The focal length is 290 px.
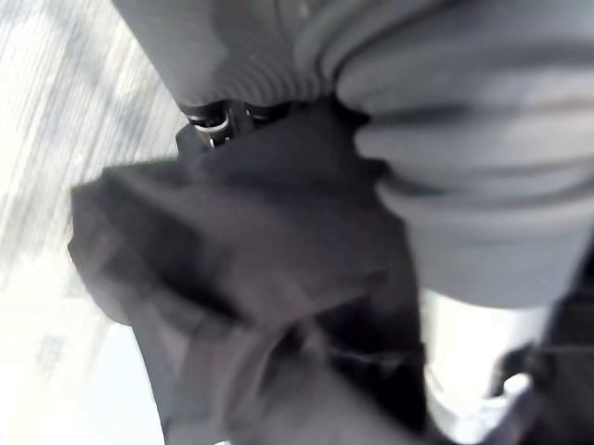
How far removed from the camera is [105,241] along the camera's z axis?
0.353 ft

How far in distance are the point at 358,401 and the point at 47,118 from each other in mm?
381

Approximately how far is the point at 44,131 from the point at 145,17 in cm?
34.4

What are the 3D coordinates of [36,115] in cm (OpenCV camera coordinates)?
(-26.5, -12.4, 28.7)

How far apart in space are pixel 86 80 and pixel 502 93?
15.11 inches

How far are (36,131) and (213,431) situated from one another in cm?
35.2

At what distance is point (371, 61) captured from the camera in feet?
0.14

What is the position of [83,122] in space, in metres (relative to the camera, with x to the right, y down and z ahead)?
(-0.230, -0.123, 0.304)

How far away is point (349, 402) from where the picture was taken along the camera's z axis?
97mm

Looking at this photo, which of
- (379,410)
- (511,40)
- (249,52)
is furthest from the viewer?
(379,410)

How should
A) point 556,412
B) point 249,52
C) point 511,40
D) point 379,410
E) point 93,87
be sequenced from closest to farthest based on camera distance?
point 511,40
point 249,52
point 556,412
point 379,410
point 93,87

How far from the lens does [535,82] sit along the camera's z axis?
1.32 inches

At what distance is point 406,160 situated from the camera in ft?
0.15

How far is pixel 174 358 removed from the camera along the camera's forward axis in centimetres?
10.3

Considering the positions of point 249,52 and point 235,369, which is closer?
point 249,52

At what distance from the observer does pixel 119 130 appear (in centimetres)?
31.8

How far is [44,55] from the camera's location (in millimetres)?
275

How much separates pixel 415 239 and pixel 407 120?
0.86 inches

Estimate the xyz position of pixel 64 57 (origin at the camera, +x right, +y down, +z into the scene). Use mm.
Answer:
(-233, -178, 281)

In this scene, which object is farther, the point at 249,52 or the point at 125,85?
the point at 125,85

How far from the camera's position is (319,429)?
0.10 metres

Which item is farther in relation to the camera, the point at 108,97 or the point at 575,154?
the point at 108,97

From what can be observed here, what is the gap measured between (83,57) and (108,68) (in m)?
0.02
